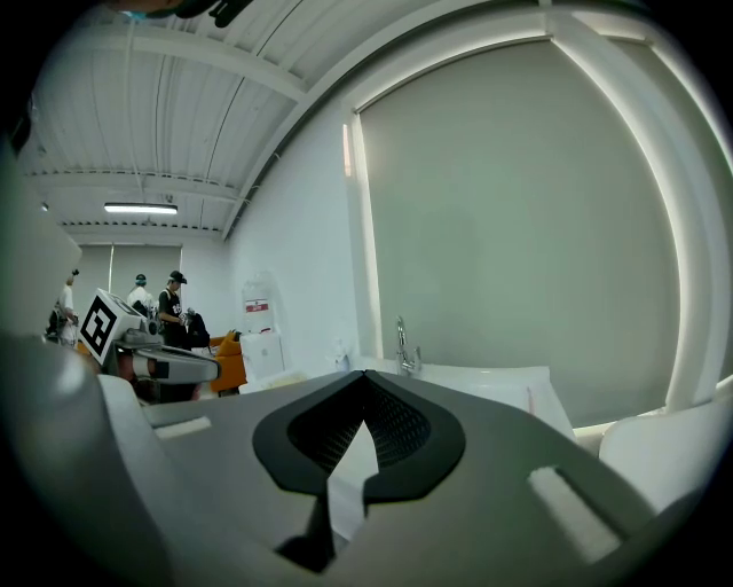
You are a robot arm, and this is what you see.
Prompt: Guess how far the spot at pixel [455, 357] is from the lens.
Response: about 683 millimetres

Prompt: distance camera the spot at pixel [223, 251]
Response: about 3204 millimetres

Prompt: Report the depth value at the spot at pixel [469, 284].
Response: about 653 millimetres

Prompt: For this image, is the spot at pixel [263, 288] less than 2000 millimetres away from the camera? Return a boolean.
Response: true

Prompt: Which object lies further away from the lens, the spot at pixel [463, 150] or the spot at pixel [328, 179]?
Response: the spot at pixel [328, 179]

